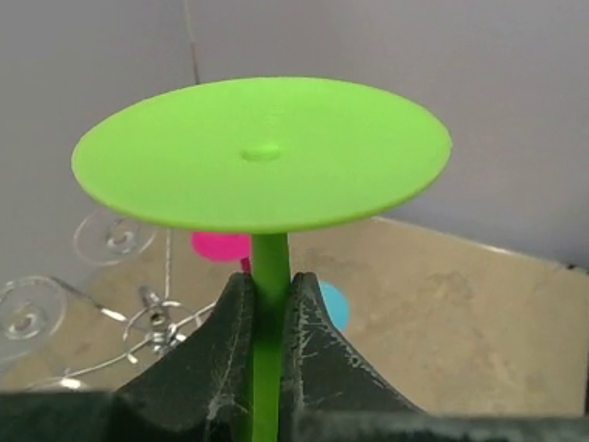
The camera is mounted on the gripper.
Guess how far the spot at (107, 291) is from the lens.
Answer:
About 0.914 meters.
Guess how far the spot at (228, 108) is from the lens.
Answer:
About 0.140 meters.
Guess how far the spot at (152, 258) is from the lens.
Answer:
About 0.961 meters.
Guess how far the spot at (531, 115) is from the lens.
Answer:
About 0.817 meters.
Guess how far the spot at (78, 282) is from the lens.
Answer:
About 0.910 meters.
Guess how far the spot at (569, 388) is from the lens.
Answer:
About 0.763 meters.
